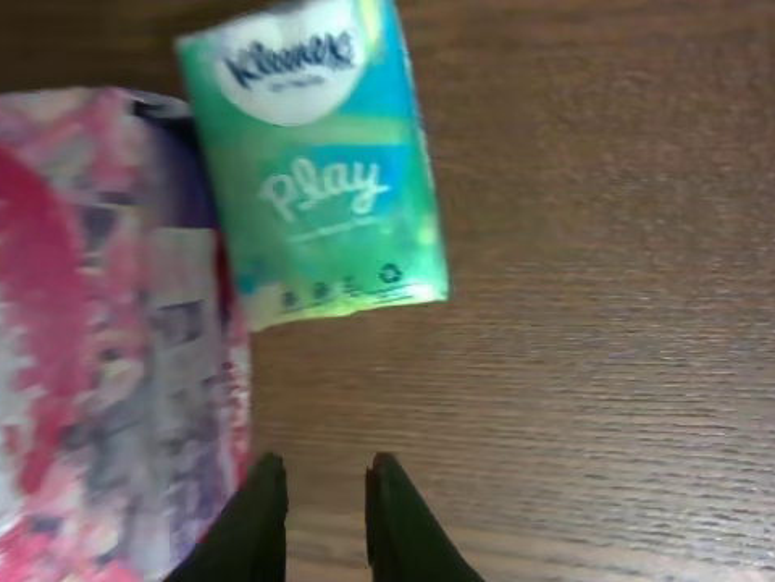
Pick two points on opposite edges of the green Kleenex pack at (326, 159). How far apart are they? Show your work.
Physical size ≈ 5.1 cm
Edges: (214, 182), (424, 140)
Size in pixels = sqrt((424 - 214)^2 + (182 - 140)^2) = 214 px
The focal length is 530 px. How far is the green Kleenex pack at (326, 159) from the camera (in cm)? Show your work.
Depth = focal length * physical size / size in pixels = 530 * 5.1 / 214 = 12.6 cm
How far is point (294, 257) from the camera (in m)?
0.125
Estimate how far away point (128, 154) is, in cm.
10.7
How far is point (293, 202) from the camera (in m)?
0.124
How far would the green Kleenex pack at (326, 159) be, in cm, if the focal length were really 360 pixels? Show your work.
Depth = focal length * physical size / size in pixels = 360 * 5.1 / 214 = 8.6 cm
